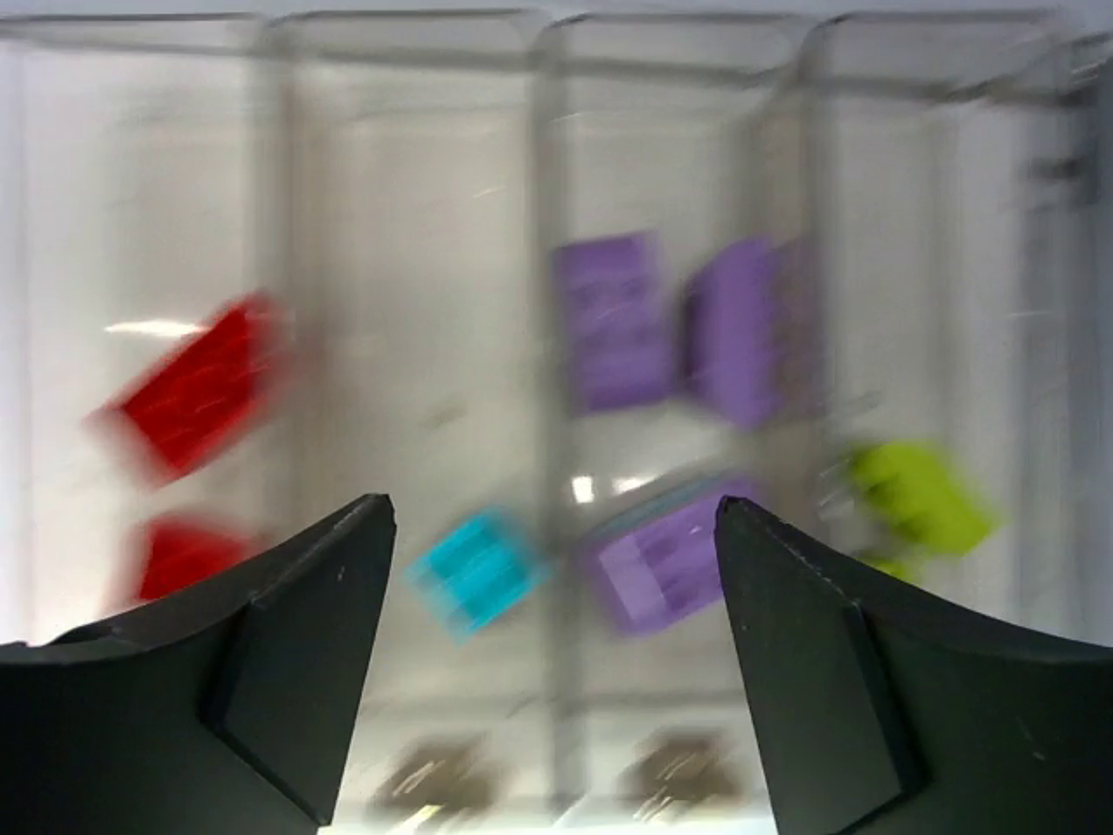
<question>Which is horizontally closer to the right edge of the image, the purple lego at (623, 357) or the red lego brick at (195, 404)?
A. the purple lego B. the red lego brick</question>
<answer>A</answer>
<question>If every pixel's y is replaced by the image height minus y, which side of the purple lego at (623, 357) does the red lego brick at (195, 404) land on, left or right?
A. left B. right</question>
<answer>A</answer>
